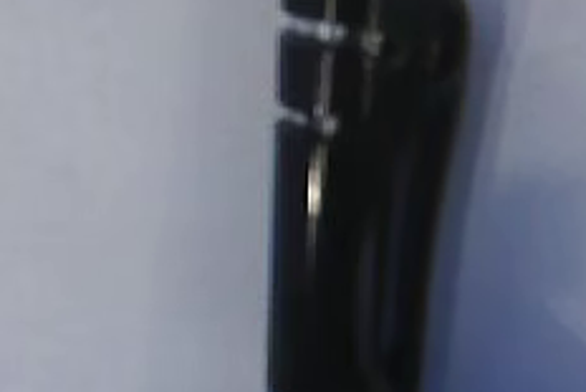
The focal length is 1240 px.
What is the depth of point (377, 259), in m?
0.108
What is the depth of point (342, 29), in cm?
10.0
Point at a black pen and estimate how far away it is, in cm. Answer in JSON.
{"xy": [372, 31], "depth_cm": 10.0}
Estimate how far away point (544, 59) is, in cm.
11.0
